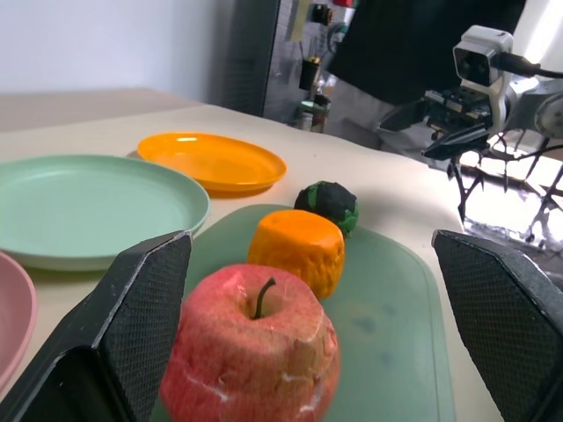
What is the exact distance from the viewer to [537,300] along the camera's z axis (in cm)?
6.1

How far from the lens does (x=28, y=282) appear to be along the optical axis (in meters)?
0.190

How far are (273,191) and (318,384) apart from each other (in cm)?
32.7

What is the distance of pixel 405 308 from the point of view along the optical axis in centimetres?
27.4

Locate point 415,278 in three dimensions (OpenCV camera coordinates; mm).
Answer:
(123, 61, 319)

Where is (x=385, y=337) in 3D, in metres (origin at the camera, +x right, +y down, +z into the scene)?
(0.072, 0.087, 0.240)

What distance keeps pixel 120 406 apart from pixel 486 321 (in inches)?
2.99

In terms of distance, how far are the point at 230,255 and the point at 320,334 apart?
0.161 m

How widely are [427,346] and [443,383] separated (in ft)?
0.099

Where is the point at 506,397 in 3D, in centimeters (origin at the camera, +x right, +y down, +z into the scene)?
(4.6, 3.8, 7.0)

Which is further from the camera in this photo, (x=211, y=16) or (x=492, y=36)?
(x=211, y=16)

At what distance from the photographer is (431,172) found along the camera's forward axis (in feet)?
2.426

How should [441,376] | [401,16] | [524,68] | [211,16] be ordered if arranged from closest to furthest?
[441,376]
[524,68]
[401,16]
[211,16]

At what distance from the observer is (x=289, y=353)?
0.418ft

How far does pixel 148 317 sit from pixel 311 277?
16.6 centimetres

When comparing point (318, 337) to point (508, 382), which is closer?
point (508, 382)

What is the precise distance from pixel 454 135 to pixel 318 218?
0.643 feet

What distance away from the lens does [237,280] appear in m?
0.161

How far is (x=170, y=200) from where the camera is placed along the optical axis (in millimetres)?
351

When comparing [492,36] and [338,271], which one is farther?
[492,36]

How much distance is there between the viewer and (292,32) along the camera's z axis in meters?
1.286

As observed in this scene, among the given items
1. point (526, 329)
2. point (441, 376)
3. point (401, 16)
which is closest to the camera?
point (526, 329)

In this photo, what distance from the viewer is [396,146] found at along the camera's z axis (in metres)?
0.877
